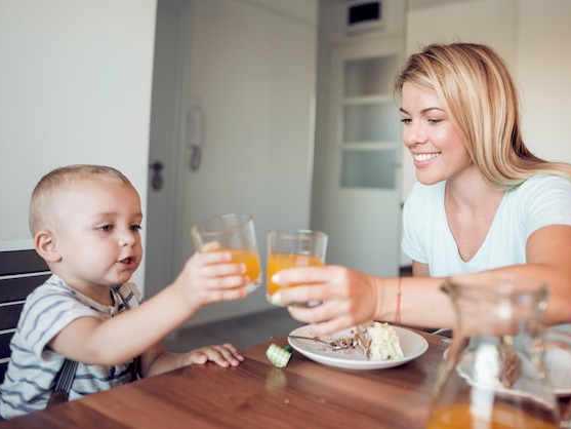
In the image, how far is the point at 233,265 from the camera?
78 cm

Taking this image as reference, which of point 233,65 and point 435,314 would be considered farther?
point 233,65

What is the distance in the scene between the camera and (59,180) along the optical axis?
119cm

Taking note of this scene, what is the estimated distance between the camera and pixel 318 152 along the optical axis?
18.3 feet

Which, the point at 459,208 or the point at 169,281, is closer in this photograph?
the point at 459,208

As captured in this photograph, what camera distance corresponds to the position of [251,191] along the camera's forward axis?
4.60m

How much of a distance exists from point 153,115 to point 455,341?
359 cm

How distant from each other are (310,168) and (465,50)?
3.64 metres

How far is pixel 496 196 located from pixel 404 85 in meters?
0.41

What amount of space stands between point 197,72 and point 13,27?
2021 millimetres

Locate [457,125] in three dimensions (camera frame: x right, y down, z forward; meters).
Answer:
(0.46, -0.24, 1.42)

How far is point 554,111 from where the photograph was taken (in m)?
3.42

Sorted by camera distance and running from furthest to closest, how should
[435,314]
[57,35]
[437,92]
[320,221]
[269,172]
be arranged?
[320,221]
[269,172]
[57,35]
[437,92]
[435,314]

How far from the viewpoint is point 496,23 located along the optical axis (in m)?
3.76

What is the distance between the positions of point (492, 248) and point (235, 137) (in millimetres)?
3213

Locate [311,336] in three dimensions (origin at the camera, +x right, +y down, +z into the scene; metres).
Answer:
(0.06, 0.28, 1.22)

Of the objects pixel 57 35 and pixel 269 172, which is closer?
pixel 57 35

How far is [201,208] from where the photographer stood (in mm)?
4224

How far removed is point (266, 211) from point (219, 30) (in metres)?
1.55

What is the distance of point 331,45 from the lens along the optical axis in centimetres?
547

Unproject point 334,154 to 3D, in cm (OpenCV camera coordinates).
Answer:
(51, -62, 553)

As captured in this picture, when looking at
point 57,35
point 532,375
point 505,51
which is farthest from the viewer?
point 505,51

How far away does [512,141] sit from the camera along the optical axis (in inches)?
58.7
